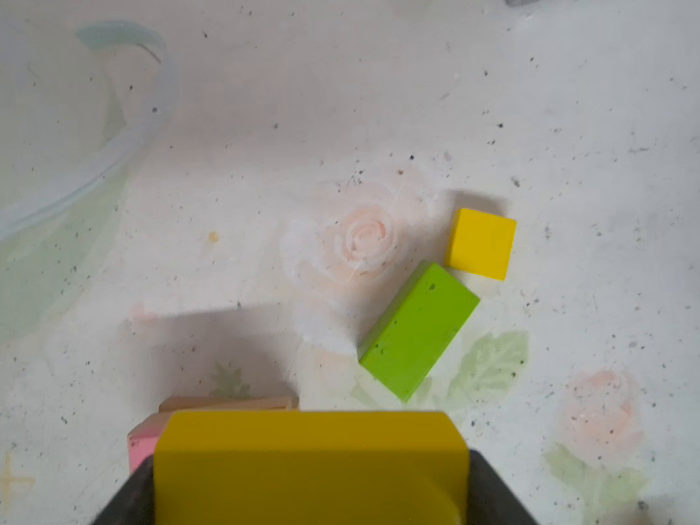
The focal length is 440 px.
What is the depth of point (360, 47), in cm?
25.3
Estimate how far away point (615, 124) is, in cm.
24.2
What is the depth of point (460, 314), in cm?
21.4
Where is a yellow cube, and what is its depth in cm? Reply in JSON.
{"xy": [483, 235], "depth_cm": 22.8}
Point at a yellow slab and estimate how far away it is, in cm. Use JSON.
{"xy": [309, 507], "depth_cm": 8.3}
